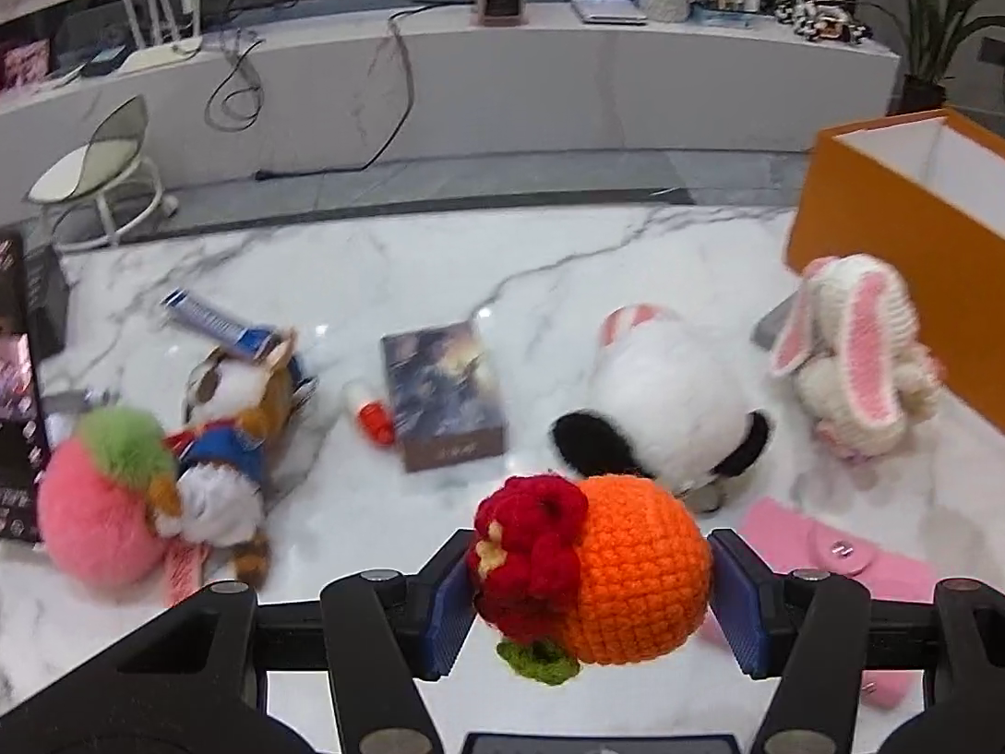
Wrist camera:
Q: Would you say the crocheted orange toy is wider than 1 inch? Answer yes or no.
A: Yes
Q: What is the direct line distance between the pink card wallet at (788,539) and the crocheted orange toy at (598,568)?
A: Around 8.8 inches, point to point.
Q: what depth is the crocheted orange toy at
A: It's 4.7 inches away.
